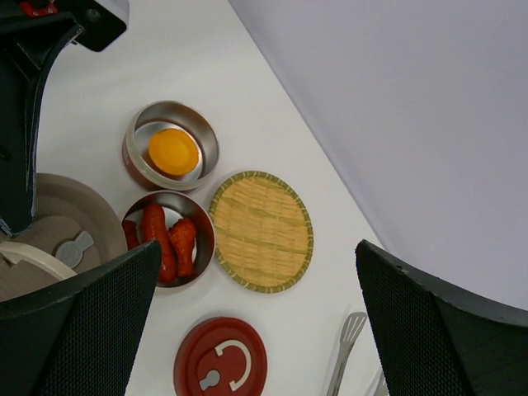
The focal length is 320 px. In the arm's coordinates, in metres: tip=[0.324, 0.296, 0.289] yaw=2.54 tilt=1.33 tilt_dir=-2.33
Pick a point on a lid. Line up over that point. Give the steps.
Lid: at (220, 358)
Spot straight below the gripper: (121, 298)
Offset right in the image ≈ 0.117 m
Offset up in the image ≈ -0.061 m
Image right, in the arm's axes = (cos(yaw), sin(yaw)) = (cos(2.54), sin(2.54)) = (-0.824, 0.566)
Image up, in the arm's axes = (-sin(yaw), cos(yaw)) = (-0.566, -0.824)
Move = offset right × image right + offset up × image up = 0.117 × (-0.824, 0.566) + (-0.061) × (-0.566, -0.824) = (-0.062, 0.116) m
New position = tip + move = (0.324, 0.296) + (-0.062, 0.116) = (0.262, 0.412) m
Length of the move = √((-0.062)² + 0.116²) = 0.132 m
Lined up before moving (within 0.02 m)? 0.132 ≥ 0.02, so no
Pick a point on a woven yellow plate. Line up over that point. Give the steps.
Woven yellow plate: at (261, 219)
Spot straight below the gripper: (121, 298)
Offset right in the image ≈ 0.174 m
Offset up in the image ≈ 0.125 m
Image right, in the arm's axes = (cos(yaw), sin(yaw)) = (cos(2.54), sin(2.54)) = (-0.824, 0.566)
Image up, in the arm's axes = (-sin(yaw), cos(yaw)) = (-0.566, -0.824)
Move = offset right × image right + offset up × image up = 0.174 × (-0.824, 0.566) + 0.125 × (-0.566, -0.824) = (-0.214, -0.005) m
New position = tip + move = (0.324, 0.296) + (-0.214, -0.005) = (0.110, 0.291) m
Length of the move = √((-0.214)² + (-0.005)²) = 0.214 m
Lined up before moving (within 0.02 m)? 0.214 ≥ 0.02, so no
